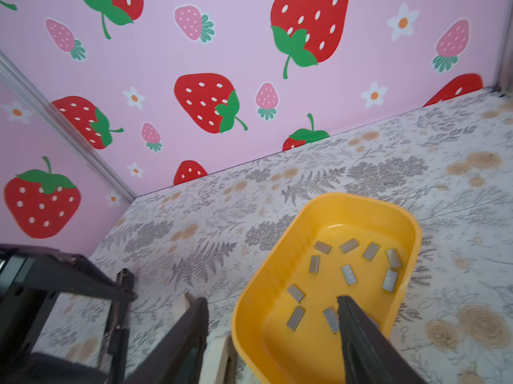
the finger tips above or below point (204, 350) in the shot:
Above.
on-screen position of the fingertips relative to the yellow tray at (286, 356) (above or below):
Above.
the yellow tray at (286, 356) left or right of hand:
Right.
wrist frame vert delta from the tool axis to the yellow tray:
Down 21cm.
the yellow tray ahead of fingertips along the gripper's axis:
9cm.
